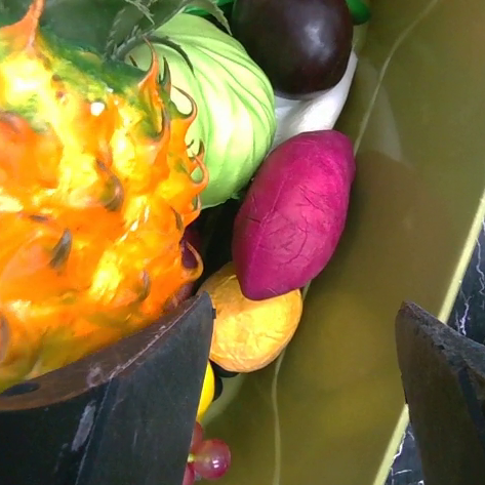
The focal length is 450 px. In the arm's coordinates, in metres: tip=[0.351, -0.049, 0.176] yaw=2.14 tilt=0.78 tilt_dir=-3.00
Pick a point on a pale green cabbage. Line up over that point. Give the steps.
Pale green cabbage: pixel (229, 87)
Spot straight below the gripper: (263, 277)
Offset right in the image ≈ -0.010 m
Offset up in the image ≈ 0.079 m
Image right, in the arm's axes = (cos(yaw), sin(yaw)) = (cos(2.14), sin(2.14)) = (-0.539, 0.842)
Image up, in the arm's axes = (-sin(yaw), cos(yaw)) = (-0.842, -0.539)
Move = offset right · image right + offset up · image up = -0.010 · (-0.539, 0.842) + 0.079 · (-0.842, -0.539) = (-0.061, -0.051) m
Target = tip + move = (0.351, -0.049) + (-0.061, -0.051) = (0.290, -0.100) m
Distance to move = √((-0.061)² + (-0.051)²) = 0.080 m
Lined up before moving (within 0.02 m)? 0.080 ≥ 0.02, so no
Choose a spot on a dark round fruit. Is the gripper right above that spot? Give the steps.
Dark round fruit: pixel (294, 33)
Spot straight below the gripper: (263, 277)
Offset right in the image ≈ 0.027 m
Offset up in the image ≈ 0.110 m
Image right, in the arm's axes = (cos(yaw), sin(yaw)) = (cos(2.14), sin(2.14)) = (-0.539, 0.842)
Image up, in the arm's axes = (-sin(yaw), cos(yaw)) = (-0.842, -0.539)
Move = offset right · image right + offset up · image up = 0.027 · (-0.539, 0.842) + 0.110 · (-0.842, -0.539) = (-0.107, -0.037) m
Target = tip + move = (0.351, -0.049) + (-0.107, -0.037) = (0.244, -0.086) m
Distance to move = √((-0.107)² + (-0.037)²) = 0.113 m
Lined up (within 0.02 m)? 0.113 ≥ 0.02, so no
